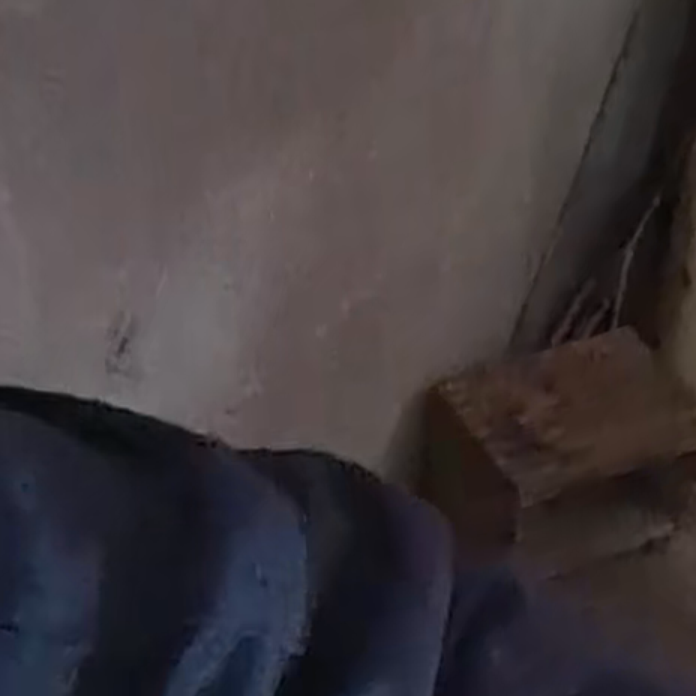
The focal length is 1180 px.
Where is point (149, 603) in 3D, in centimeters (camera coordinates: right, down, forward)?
(-3.2, 4.2, 19.4)

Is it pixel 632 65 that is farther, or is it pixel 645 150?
pixel 645 150

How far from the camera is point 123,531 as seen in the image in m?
0.20

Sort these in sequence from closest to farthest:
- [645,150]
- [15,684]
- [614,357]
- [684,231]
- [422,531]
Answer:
[15,684]
[422,531]
[614,357]
[684,231]
[645,150]

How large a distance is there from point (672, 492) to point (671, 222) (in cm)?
38.6

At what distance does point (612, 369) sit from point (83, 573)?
1.14m

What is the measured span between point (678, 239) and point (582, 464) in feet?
1.21

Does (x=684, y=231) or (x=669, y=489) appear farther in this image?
(x=684, y=231)

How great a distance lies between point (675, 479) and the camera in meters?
1.34

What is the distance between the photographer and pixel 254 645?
0.648 ft

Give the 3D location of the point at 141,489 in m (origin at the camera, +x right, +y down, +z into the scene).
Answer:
(-0.036, 0.025, 0.206)

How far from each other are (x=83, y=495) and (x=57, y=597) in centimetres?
2.0

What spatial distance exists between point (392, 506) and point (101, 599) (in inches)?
2.38

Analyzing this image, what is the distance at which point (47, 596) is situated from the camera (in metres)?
0.19

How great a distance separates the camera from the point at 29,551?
18.8 cm

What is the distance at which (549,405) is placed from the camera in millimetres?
1314

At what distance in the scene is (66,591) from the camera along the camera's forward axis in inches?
7.44

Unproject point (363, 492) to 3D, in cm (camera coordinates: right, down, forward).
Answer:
(0.3, 2.8, 23.0)

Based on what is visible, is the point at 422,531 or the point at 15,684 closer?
the point at 15,684

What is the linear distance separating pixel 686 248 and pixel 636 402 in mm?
314

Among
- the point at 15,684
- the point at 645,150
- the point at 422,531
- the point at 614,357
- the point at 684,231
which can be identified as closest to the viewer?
the point at 15,684

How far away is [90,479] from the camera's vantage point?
0.681ft

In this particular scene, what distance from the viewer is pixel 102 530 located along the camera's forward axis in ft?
0.65
